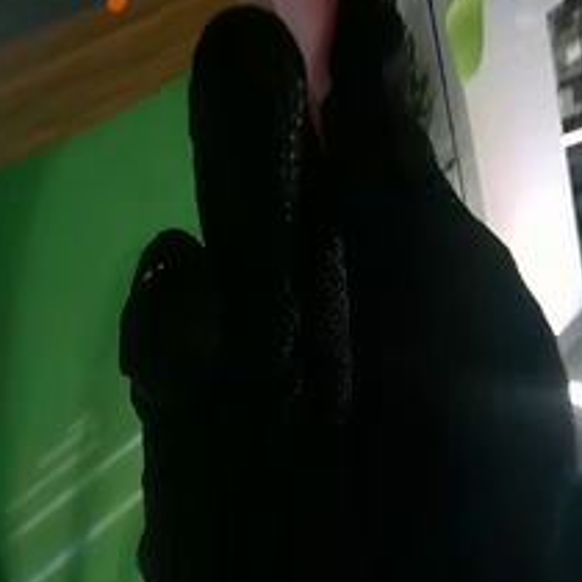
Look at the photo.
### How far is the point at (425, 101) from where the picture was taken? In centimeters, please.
Around 268.9 cm.

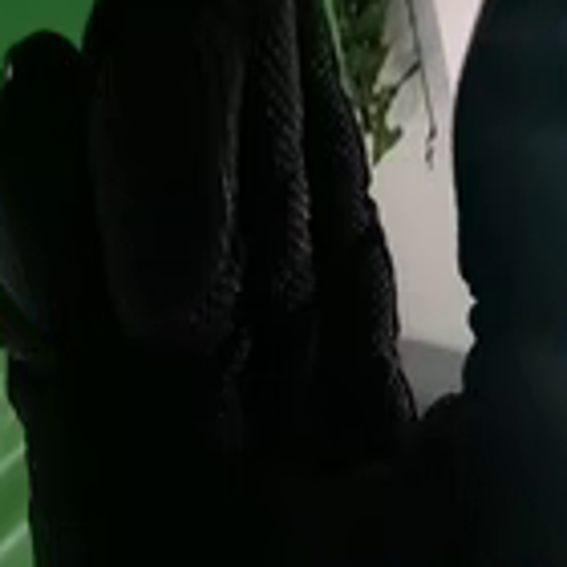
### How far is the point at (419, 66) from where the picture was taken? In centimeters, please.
Around 289.5 cm.

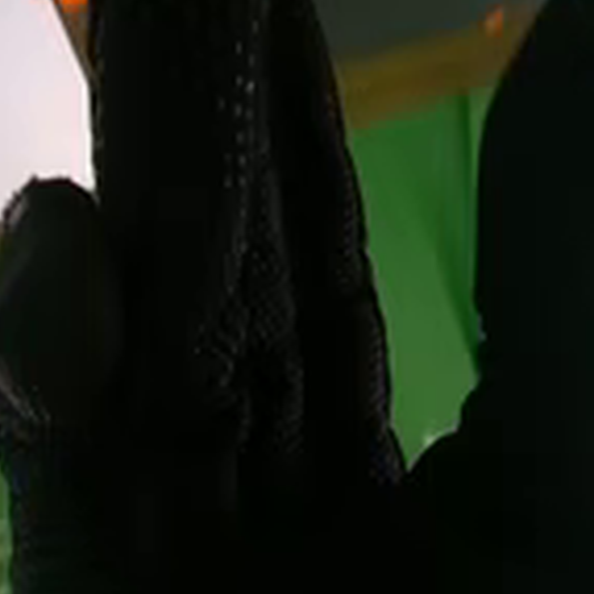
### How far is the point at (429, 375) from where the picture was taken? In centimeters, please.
Around 134.5 cm.

